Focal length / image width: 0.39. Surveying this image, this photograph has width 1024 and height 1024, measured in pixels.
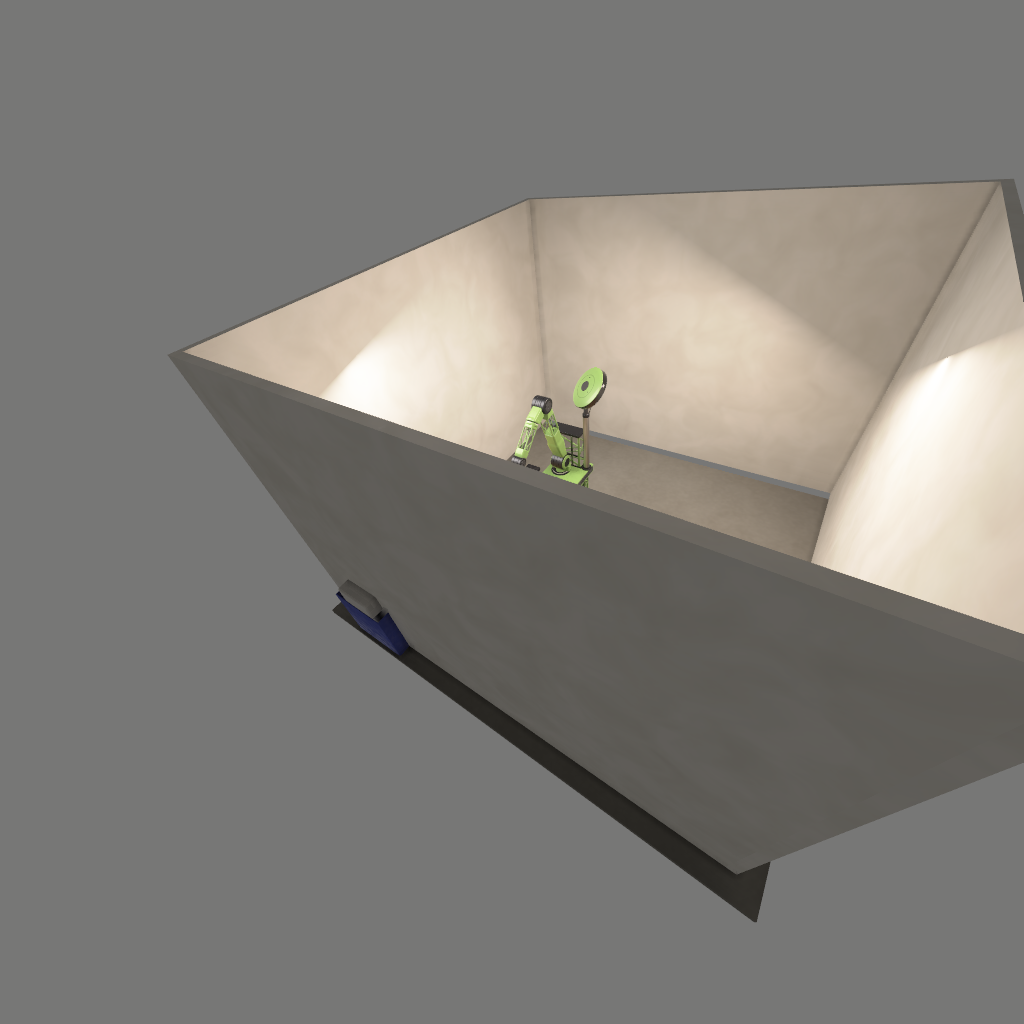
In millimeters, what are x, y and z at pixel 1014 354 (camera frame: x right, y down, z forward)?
(1665, -522, 1388)

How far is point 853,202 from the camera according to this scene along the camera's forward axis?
2.909 m

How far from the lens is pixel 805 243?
10.459 feet

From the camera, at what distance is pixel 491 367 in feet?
14.897

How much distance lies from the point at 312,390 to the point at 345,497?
132.0cm

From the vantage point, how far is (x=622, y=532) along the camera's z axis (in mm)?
1053

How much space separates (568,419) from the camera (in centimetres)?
571.9

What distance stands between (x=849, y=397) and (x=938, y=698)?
3796 millimetres

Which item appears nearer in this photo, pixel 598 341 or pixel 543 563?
pixel 543 563

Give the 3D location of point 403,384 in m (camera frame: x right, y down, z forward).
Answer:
(-0.944, -1.109, 3.643)

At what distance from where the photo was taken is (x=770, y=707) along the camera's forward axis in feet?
3.826

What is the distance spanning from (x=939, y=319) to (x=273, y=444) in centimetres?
407.8

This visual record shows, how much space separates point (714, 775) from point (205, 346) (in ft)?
10.947

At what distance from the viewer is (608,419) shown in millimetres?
5328

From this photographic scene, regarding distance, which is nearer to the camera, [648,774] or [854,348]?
[648,774]

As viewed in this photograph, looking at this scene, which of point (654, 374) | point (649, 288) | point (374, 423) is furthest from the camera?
point (654, 374)

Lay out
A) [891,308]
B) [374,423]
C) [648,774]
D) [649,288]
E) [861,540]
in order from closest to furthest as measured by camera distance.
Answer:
1. [374,423]
2. [648,774]
3. [861,540]
4. [891,308]
5. [649,288]

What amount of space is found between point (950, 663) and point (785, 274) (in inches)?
145.32

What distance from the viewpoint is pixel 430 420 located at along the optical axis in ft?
13.303

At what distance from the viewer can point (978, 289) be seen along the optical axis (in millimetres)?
2075

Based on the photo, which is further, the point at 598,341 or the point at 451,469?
the point at 598,341

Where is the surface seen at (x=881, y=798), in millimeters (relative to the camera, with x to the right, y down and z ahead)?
(1005, 779, 1139)

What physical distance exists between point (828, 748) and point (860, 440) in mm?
3712
